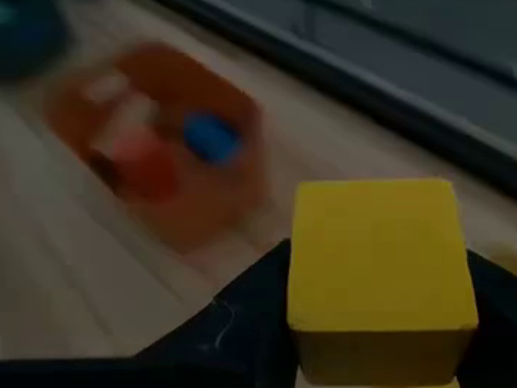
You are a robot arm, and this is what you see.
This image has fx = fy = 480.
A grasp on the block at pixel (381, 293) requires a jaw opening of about 3.1 cm.
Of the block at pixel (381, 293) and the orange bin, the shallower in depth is the block.
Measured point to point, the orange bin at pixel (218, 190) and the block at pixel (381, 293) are 21.7 cm apart.
